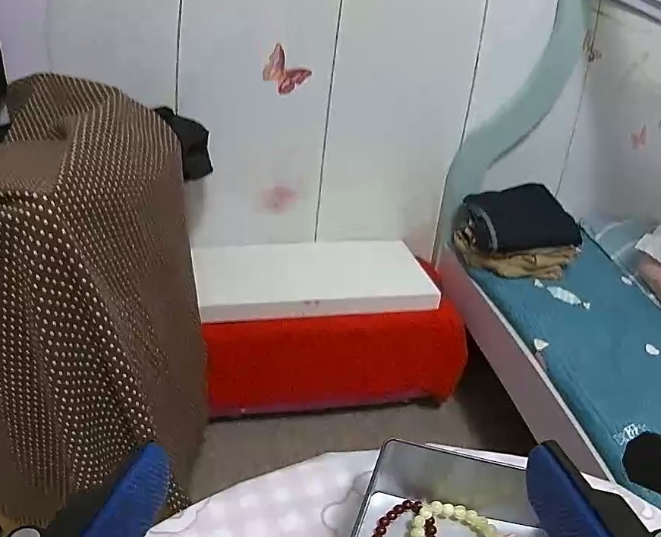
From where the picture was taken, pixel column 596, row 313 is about 1.06 meters away.
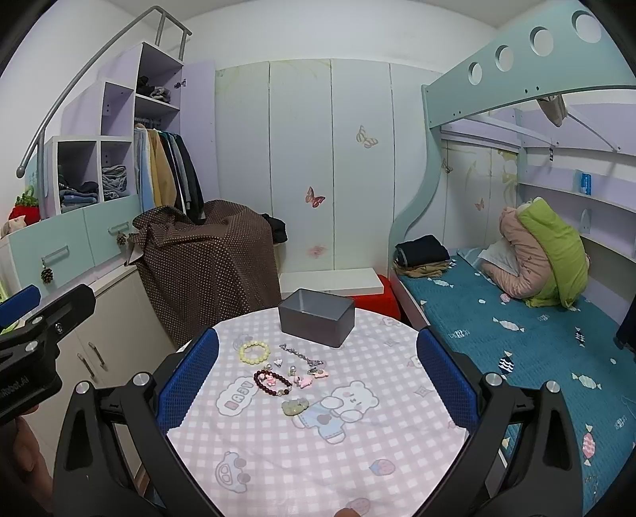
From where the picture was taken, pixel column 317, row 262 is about 1.67 meters away.
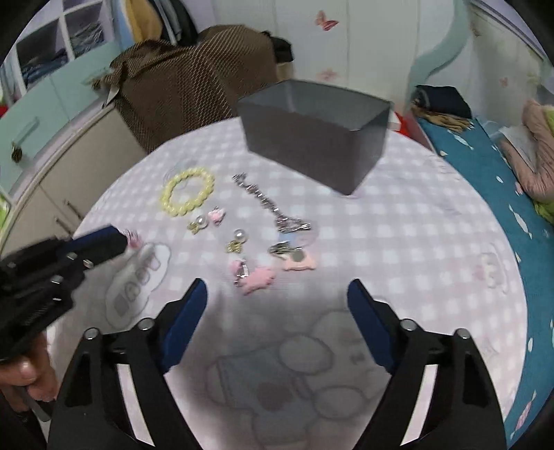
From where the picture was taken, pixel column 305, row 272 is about 0.15 meters away.
